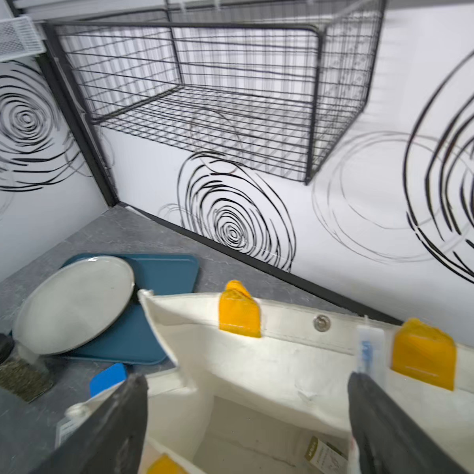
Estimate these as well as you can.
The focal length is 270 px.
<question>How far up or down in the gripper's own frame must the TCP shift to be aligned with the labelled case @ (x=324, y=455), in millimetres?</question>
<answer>250 mm down</answer>
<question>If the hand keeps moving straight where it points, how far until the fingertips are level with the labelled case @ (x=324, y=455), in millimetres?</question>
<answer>around 101 mm</answer>
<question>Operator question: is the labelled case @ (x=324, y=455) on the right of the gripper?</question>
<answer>yes</answer>
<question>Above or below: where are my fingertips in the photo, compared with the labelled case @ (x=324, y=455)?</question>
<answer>above</answer>
